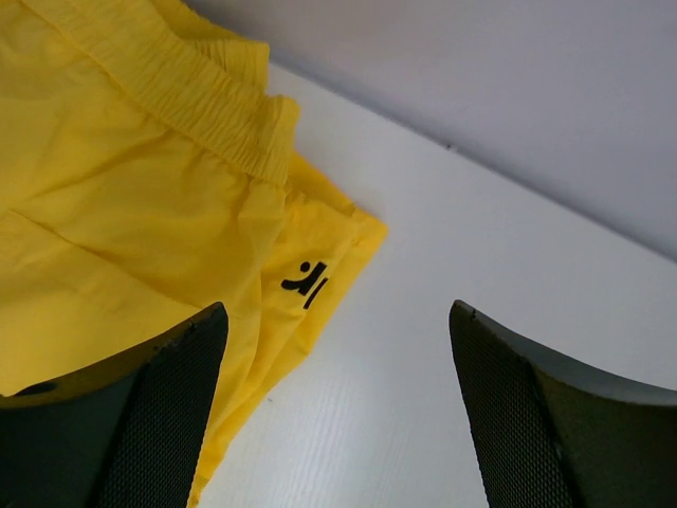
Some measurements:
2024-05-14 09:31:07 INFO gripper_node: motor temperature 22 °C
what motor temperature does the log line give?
22 °C
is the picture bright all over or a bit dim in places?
a bit dim in places
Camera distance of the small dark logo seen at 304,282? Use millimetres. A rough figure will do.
Close to 271 millimetres.
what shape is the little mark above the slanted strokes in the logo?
it's a small round dot.
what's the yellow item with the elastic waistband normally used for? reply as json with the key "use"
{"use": "wearing as clothing"}
